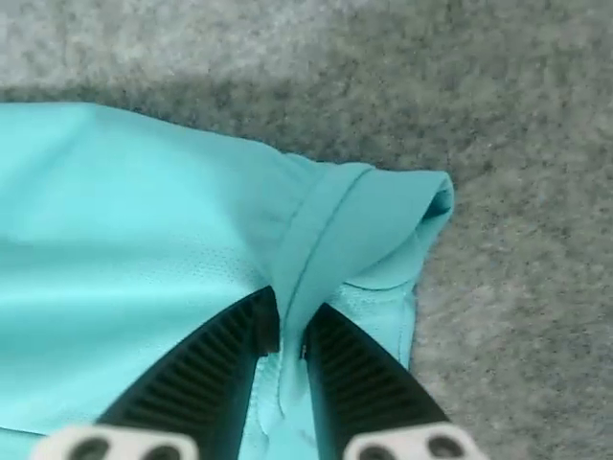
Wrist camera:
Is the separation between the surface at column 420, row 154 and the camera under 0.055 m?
No.
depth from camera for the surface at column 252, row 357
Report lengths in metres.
0.110
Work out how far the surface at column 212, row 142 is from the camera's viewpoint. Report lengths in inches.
5.2
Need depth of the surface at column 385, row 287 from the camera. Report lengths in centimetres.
13.6
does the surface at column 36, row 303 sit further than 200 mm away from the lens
No.
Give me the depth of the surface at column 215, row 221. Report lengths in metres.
0.135
